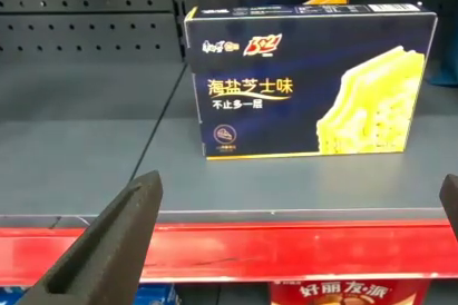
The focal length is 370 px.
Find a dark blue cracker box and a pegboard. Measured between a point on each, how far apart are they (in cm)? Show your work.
Dark blue cracker box: at (308, 69), depth ≈ 24.4 cm
Pegboard: at (93, 36), depth ≈ 43.6 cm
Offset in the image plane ≈ 26.7 cm
Depth offset = 43.6 - 24.4 = 19.2 cm
Distance = √(offset in the image plane² + depth offset²) = √(26.7² + 19.2²) = 32.9 cm
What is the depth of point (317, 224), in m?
0.235
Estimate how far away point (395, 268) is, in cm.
24.5
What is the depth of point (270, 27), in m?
0.227
